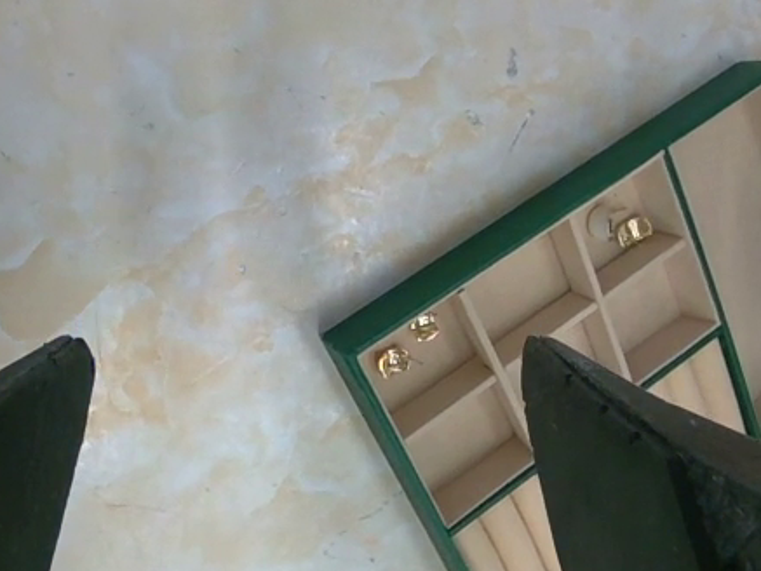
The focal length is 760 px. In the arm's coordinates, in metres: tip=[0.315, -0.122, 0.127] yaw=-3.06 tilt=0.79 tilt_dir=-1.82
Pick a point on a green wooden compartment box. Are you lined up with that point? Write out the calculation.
Green wooden compartment box: at (704, 310)
Spot straight below the gripper: (199, 272)
Offset right in the picture ~ 0.209 m
Offset up in the picture ~ -0.024 m
Picture right, in the arm's axes = (cos(yaw), sin(yaw)) = (cos(-3.06), sin(-3.06)) = (-0.997, -0.082)
Picture up, in the arm's axes = (-sin(yaw), cos(yaw)) = (0.082, -0.997)
Move = offset right * picture right + offset up * picture up = 0.209 * (-0.997, -0.082) + (-0.024) * (0.082, -0.997) = (-0.210, 0.007) m
Goal = tip + move = (0.315, -0.122) + (-0.210, 0.007) = (0.105, -0.115) m
Length of the move = sqrt((-0.210)**2 + 0.007**2) = 0.210 m
Lined up (within 0.02 m)? 0.210 >= 0.02, so no
